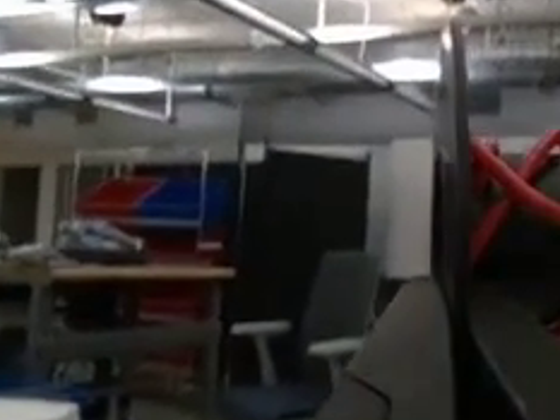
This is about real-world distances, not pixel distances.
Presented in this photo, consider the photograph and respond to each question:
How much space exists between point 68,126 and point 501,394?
6364 millimetres

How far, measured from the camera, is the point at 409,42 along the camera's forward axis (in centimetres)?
510.5

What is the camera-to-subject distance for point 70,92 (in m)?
6.13

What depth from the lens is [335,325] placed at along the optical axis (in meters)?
3.03

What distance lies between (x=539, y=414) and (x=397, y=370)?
1.5 centimetres

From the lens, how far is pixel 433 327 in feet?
0.28

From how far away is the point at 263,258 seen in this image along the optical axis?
4150mm

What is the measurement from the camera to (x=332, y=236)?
441.3 cm

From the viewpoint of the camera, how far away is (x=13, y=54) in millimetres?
5997

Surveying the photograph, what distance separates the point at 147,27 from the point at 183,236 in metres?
1.66

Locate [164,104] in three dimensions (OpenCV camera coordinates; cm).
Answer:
(-84.8, -80.6, 606.5)

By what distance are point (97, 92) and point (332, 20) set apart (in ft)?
6.69

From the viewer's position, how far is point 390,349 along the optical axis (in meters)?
0.08

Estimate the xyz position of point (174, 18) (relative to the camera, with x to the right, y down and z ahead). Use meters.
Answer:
(-0.703, -1.320, 5.445)

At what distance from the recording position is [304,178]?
449.8cm

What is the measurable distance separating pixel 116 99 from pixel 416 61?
7.728 ft

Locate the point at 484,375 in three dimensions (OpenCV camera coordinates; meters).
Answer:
(0.021, 0.017, 0.080)
